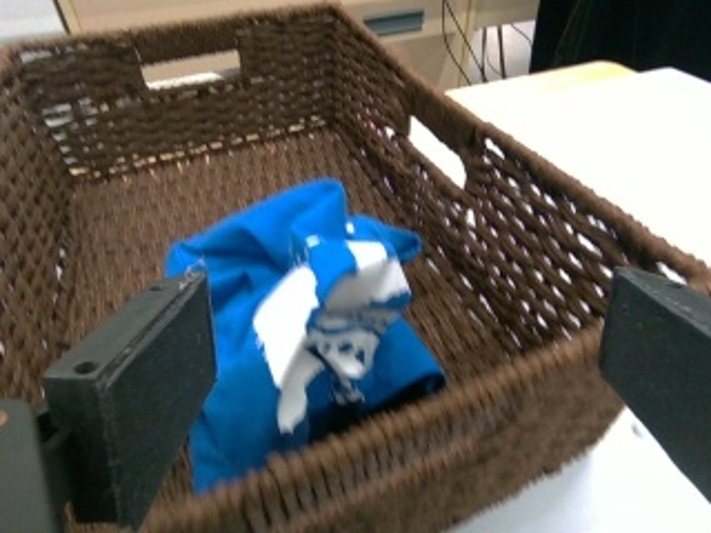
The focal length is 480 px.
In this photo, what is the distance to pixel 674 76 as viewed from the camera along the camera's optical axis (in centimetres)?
58.9

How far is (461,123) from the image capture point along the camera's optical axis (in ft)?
0.919

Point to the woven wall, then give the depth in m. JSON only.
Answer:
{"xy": [421, 443], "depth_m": 0.131}

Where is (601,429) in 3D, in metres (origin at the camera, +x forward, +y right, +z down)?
(0.219, 0.113, 0.075)

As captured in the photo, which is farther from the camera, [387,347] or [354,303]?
[387,347]

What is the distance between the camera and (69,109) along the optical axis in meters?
0.379

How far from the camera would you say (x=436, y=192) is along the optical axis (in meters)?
0.317

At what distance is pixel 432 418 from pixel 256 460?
97 millimetres

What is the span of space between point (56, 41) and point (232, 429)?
0.326 m

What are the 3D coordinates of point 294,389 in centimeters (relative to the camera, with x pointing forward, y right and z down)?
(19.3, -2.4, 4.9)

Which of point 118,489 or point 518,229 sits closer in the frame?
point 118,489

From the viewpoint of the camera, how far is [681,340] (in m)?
0.075

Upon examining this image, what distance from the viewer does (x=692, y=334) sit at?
0.240 feet

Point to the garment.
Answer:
(316, 323)

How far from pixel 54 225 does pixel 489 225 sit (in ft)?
0.982

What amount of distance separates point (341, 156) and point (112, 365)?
0.397 meters

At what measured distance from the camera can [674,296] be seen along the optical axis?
81mm

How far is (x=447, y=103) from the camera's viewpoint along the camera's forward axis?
29.0 centimetres

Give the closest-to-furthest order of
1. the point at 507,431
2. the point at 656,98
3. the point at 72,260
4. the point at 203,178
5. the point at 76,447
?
the point at 76,447, the point at 507,431, the point at 72,260, the point at 203,178, the point at 656,98
